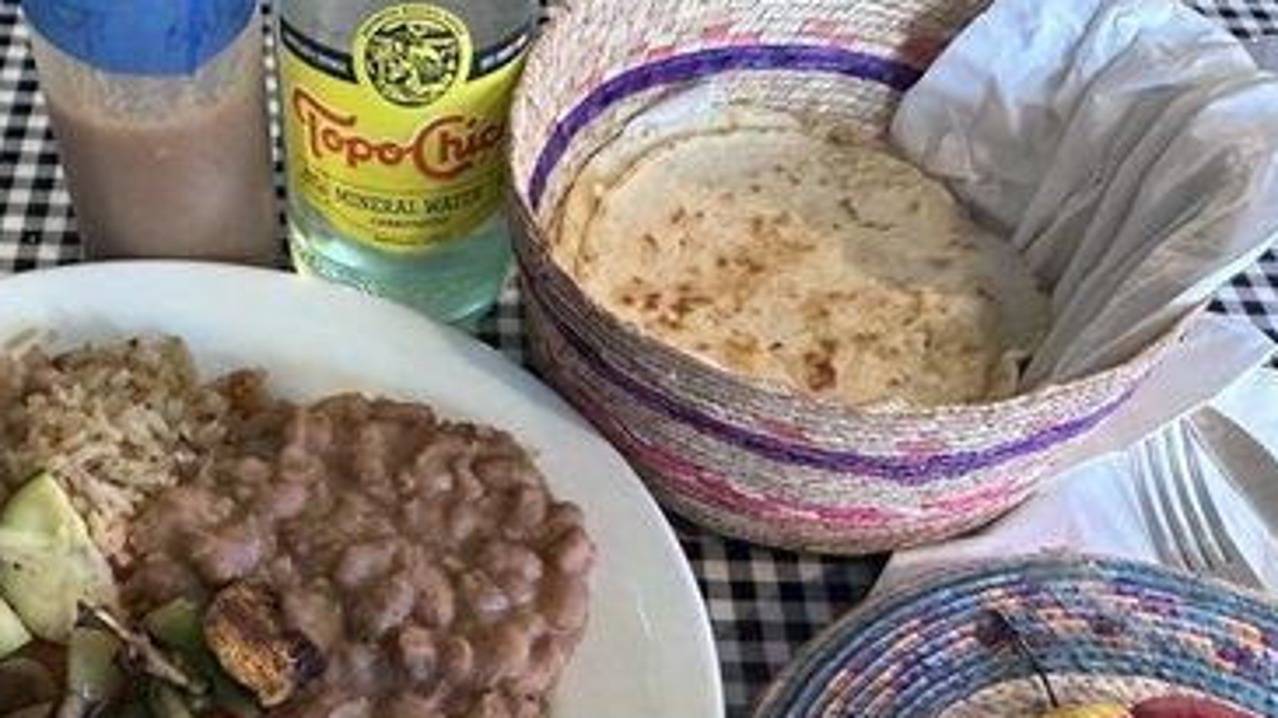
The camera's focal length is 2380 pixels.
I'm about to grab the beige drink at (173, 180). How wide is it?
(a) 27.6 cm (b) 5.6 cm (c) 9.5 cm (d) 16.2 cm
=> (b)
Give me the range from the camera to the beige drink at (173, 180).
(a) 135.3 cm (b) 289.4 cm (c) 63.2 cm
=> (c)
